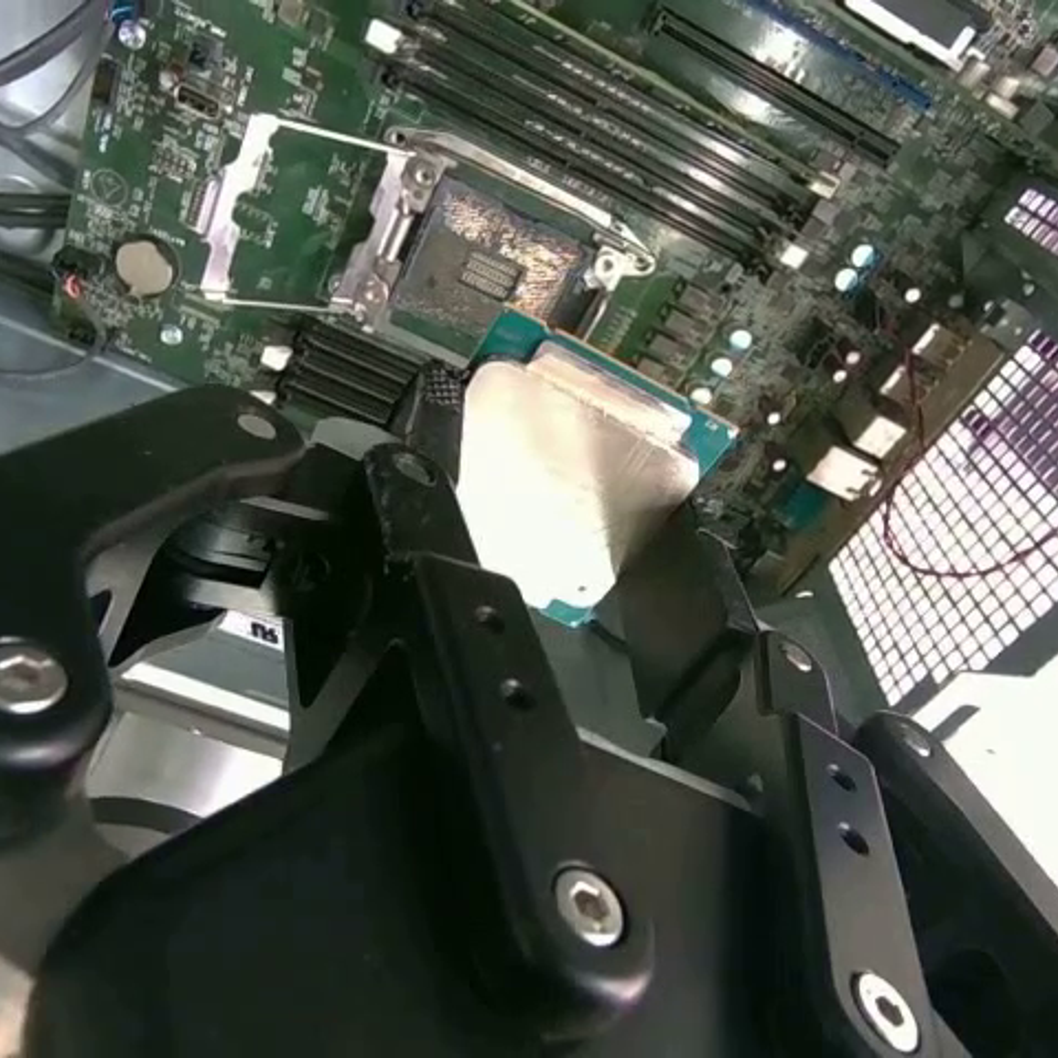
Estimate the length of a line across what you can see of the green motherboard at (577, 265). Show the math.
Real size ≈ 32.0 cm
Edges: (58, 265), (959, 265)
Size in pixels = 959 - 58 = 901 px
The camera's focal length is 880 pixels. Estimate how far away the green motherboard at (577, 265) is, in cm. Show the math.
Depth = focal length * real size / size in pixels = 880 * 32.0 / 901 = 31.3 cm
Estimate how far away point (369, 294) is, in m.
0.31
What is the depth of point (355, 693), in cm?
9.2
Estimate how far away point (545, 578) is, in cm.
14.8
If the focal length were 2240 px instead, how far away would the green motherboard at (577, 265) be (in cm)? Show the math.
Depth = focal length * real size / size in pixels = 2240 * 32.0 / 901 = 79.6 cm
